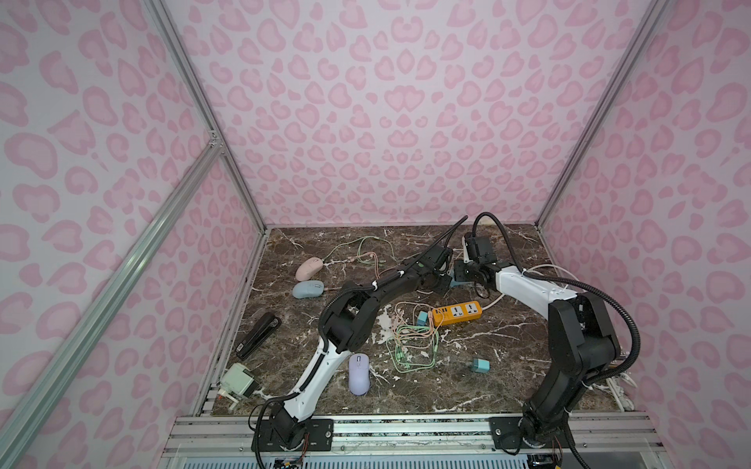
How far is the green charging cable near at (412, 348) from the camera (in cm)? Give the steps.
True span ~ 15.9 cm
Endpoints: (386, 348), (438, 348)
Apparent span = 438 - 386 = 52 px
Focal length ~ 290 px
Depth = focal length * true span / apparent span = 290 * 15.9 / 52 = 88.7 cm
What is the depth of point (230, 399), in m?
0.801
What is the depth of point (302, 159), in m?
1.041
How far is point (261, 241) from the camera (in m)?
1.236
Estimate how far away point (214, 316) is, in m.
0.970
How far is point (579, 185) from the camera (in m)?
1.040
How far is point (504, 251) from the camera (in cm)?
114.4
